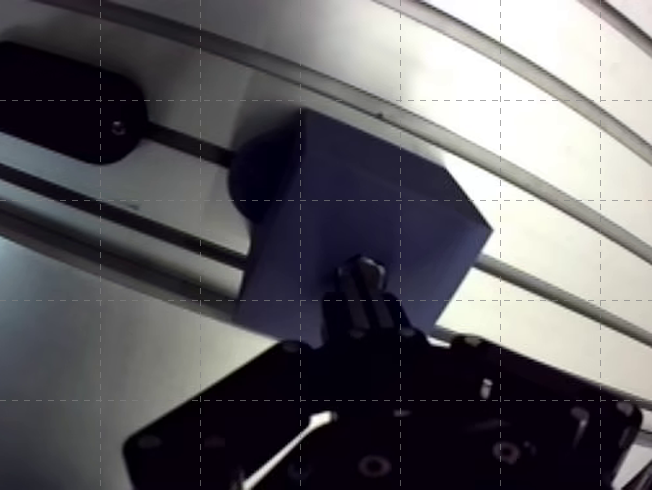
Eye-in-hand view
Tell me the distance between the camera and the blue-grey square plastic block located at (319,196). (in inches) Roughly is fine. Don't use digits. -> seven inches
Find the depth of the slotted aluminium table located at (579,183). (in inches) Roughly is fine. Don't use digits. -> ten inches
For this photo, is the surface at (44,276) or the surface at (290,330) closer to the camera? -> the surface at (290,330)
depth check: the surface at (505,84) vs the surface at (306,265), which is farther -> the surface at (505,84)
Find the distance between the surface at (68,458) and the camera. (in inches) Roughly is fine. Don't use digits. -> thirteen inches
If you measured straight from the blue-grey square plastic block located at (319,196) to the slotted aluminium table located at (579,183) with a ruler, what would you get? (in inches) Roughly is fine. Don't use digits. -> six inches
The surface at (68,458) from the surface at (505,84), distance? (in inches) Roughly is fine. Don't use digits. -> fifteen inches
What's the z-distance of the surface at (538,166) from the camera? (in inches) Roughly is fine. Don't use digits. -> nine inches
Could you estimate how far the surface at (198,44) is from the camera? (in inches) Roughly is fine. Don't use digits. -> eight inches
